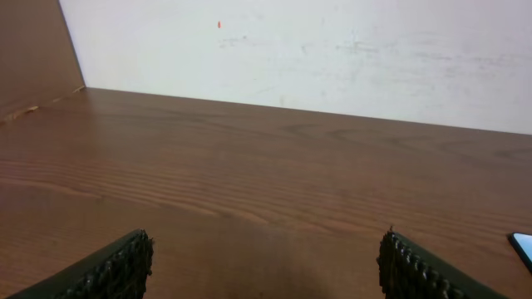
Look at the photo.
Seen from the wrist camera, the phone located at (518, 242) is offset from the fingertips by 28.6 cm right.
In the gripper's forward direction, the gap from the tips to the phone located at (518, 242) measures 15.8 cm.
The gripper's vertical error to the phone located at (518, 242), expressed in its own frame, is 15.7 cm down.
